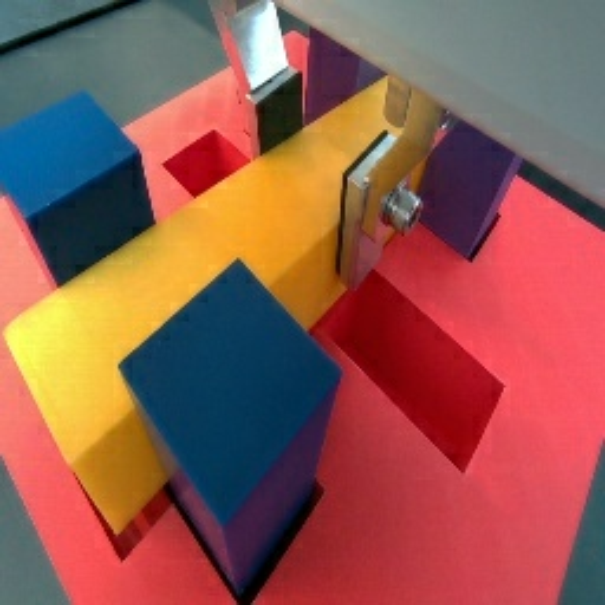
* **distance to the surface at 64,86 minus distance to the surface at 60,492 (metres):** 0.191
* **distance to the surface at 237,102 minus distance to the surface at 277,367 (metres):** 0.139
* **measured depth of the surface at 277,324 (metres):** 0.075
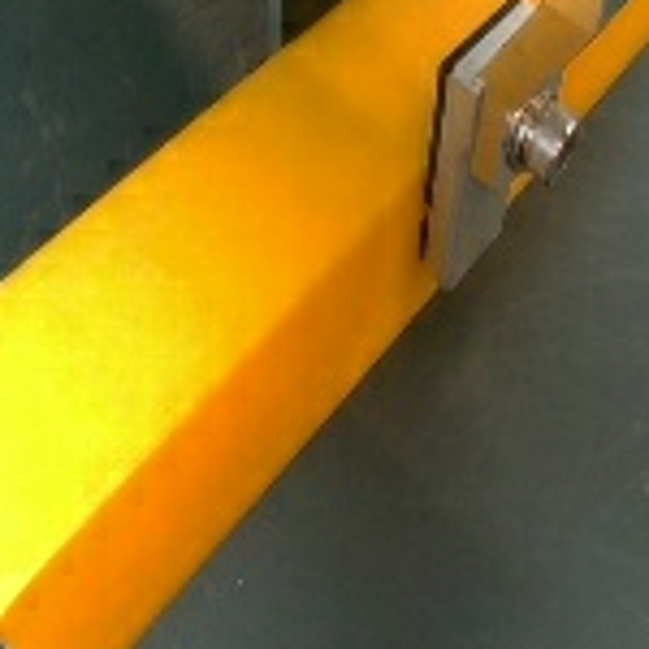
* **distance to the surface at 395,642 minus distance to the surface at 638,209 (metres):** -0.043
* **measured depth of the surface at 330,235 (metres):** 0.114
